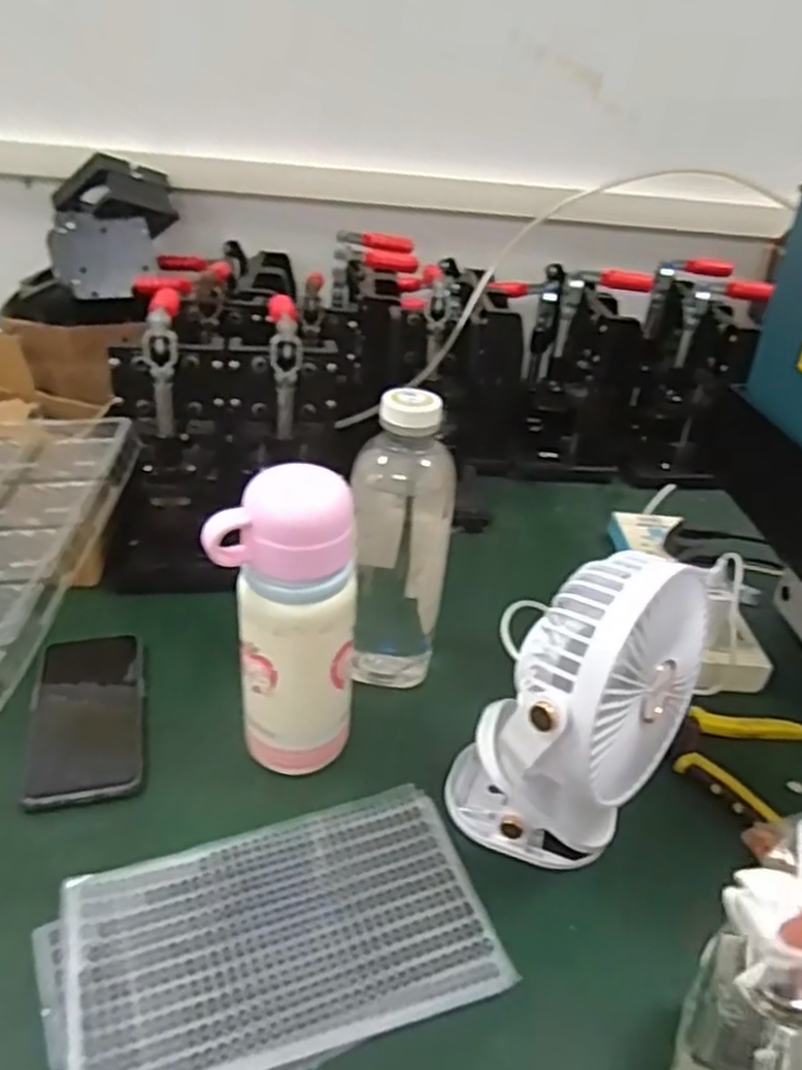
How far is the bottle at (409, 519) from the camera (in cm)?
58.7
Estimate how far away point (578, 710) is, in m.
0.430
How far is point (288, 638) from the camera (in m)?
0.469
